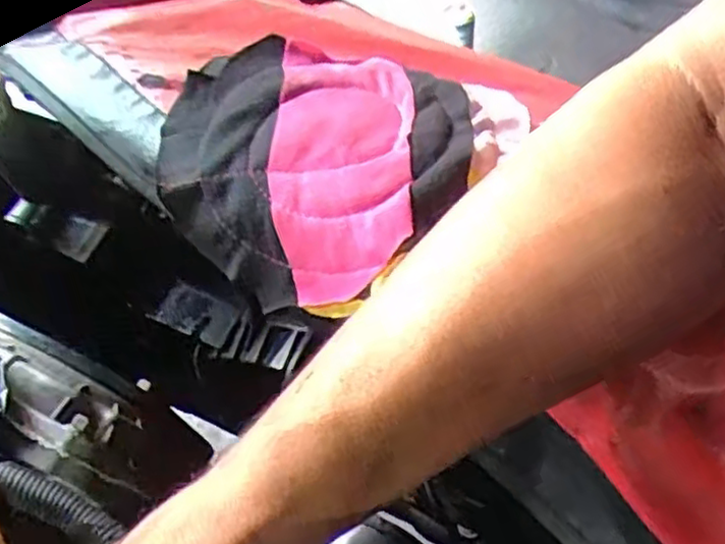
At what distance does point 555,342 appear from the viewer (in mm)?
243

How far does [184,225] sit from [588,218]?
0.19 meters

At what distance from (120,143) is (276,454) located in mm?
228

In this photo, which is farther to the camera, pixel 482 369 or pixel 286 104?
pixel 286 104

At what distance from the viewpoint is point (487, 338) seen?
0.23 m

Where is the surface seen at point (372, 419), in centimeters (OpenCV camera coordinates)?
(0.3, 4.5, 22.5)

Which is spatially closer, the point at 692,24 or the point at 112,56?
the point at 692,24

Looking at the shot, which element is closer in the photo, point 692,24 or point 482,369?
point 482,369

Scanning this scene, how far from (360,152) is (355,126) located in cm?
1.5

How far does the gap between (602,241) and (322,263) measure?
0.439 feet

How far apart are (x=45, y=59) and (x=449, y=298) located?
0.29 m

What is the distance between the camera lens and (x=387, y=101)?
375 mm

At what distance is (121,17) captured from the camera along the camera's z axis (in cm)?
44.4

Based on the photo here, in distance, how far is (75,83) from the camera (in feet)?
1.30

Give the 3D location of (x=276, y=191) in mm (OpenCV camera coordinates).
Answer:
(-40, -37, 338)

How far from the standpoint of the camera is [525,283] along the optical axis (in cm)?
23.9

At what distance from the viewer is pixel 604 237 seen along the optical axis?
24.3 cm

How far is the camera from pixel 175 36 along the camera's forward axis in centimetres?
43.2

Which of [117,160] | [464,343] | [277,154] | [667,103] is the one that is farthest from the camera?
[117,160]

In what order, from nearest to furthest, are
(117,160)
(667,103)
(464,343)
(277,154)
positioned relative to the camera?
(464,343)
(667,103)
(277,154)
(117,160)

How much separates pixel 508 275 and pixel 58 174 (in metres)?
0.31

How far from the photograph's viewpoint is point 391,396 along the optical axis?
227 millimetres

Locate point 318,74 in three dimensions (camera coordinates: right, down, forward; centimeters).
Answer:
(-2.3, -10.3, 38.2)
